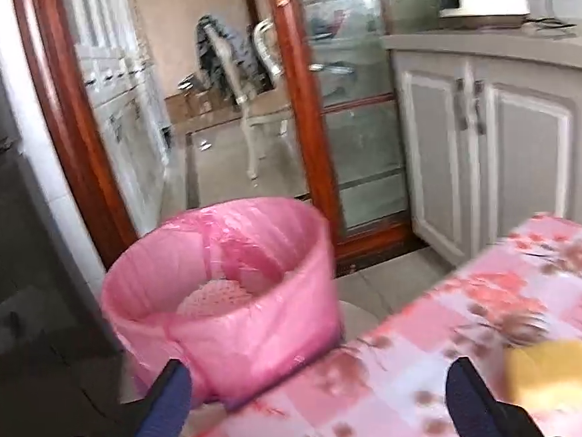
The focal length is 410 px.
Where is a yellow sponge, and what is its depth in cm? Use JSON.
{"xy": [550, 376], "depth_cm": 23.5}
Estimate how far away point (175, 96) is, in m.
4.940
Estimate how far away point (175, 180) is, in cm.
298.2
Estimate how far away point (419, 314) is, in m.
0.364
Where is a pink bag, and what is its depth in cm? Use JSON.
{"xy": [257, 262], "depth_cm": 50.6}
